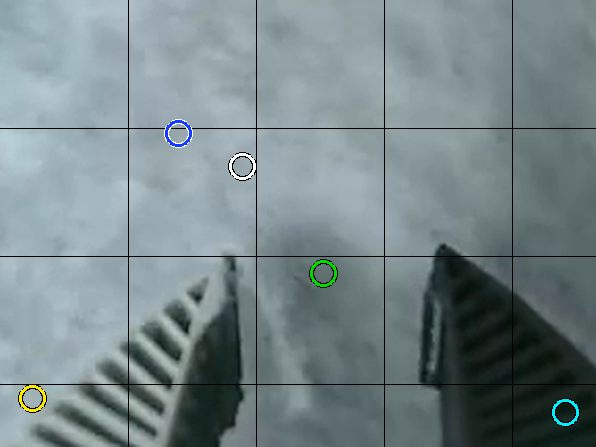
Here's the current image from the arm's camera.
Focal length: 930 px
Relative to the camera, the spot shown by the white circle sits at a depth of 5.9 inches.
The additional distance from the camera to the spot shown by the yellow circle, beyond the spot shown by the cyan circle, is 1.9 inches.
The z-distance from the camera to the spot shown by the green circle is 6.0 inches.
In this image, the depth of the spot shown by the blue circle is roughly 5.8 inches.
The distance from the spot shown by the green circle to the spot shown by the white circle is 0.9 inches.
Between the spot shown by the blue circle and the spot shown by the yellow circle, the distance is 1.8 inches.
